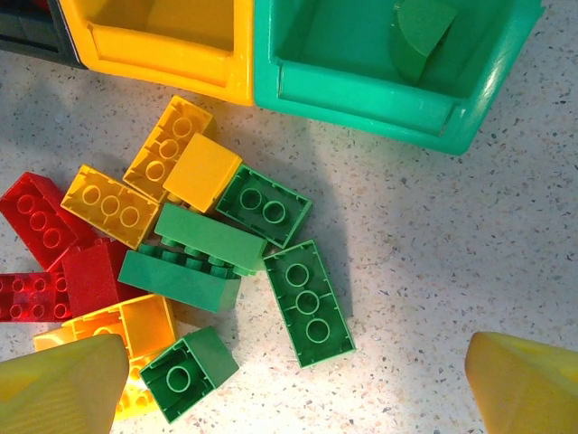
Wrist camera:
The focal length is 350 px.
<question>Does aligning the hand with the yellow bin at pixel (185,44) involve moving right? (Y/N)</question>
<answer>N</answer>
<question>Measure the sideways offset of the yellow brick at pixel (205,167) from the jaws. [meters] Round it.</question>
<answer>left by 0.05 meters</answer>
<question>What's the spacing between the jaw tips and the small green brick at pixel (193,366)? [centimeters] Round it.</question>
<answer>approximately 12 centimeters</answer>
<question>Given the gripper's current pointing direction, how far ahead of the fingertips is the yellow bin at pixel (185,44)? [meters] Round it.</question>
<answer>approximately 0.16 meters</answer>
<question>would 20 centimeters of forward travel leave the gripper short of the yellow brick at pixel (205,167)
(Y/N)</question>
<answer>N</answer>
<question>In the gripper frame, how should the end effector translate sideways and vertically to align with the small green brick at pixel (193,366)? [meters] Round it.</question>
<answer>left by 0.05 meters, down by 0.08 meters</answer>
